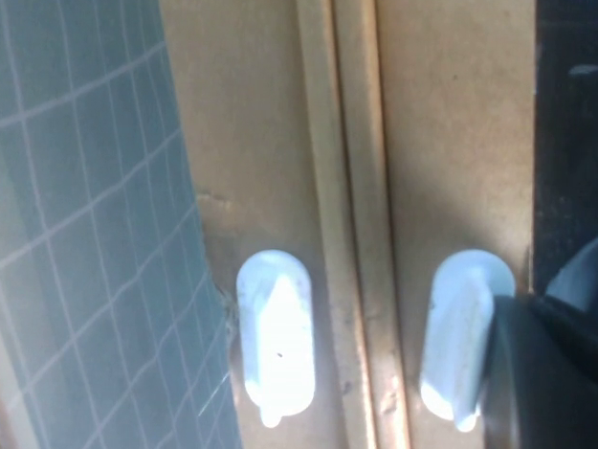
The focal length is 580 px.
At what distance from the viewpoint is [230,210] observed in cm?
12.3

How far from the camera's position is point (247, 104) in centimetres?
11.5

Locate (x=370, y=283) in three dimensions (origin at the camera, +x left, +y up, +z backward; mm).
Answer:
(-15, -12, -121)

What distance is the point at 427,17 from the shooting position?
10.2 cm

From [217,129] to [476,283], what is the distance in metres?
0.059

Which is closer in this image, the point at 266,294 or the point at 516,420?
the point at 516,420

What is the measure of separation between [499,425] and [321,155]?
0.193 feet

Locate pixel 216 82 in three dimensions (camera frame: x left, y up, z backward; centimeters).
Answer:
(1.6, 2.8, -11.5)

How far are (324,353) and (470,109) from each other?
6.1cm

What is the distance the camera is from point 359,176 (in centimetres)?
11.4

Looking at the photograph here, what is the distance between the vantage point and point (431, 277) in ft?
0.384

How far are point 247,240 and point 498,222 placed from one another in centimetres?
5.1

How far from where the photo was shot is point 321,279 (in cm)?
12.3

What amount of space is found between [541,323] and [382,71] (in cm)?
5.3

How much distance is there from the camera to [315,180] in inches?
4.58

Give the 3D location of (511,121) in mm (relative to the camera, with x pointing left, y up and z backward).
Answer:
(-38, 18, -104)

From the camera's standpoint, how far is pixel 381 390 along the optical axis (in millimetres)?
128

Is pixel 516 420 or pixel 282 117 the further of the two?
pixel 282 117

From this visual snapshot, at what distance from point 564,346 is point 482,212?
2.9cm

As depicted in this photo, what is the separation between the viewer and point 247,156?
0.118m
